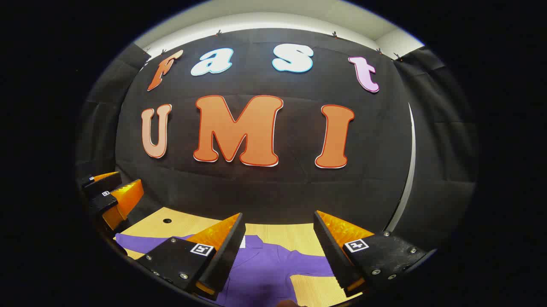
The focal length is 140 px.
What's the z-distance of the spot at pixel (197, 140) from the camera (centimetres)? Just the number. 49.6
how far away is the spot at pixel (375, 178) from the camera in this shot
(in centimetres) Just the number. 59.4
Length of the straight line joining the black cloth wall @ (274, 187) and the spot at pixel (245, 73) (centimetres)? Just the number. 56.5
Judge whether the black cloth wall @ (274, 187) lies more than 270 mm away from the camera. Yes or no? Yes.
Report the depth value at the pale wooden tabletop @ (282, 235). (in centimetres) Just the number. 56.1
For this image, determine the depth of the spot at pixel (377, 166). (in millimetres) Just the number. 576
